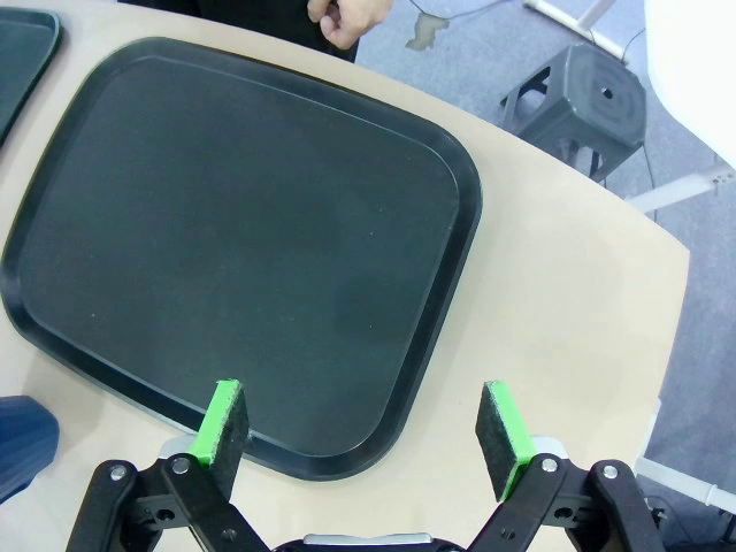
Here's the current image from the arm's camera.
1. Which one is deeper in the image, point <717, 391> or point <422, 142>? Use a full sentence.
Of point <422, 142> and point <717, 391>, the more remote from the camera is point <717, 391>.
2. Less than 14 cm from the camera: is that where point <315, 167> is?
No.
3. Judging from the image, how far is point <422, 142> from point <158, 365>? Use a full sentence.
Point <422, 142> and point <158, 365> are 25.4 cm apart.
4. Estimate how far from the lens point <158, 365> is. Use a full sentence.
The estimated depth of point <158, 365> from the camera is 26.6 cm.
5. So how far is point <93, 353> from point <445, 439>? Use a full sentence.
From point <93, 353> to point <445, 439> it is 27.2 cm.
6. how far is point <315, 167> from point <717, 391> in real life
Use a full sentence.
The Euclidean distance from point <717, 391> to point <315, 167> measures 192.7 cm.
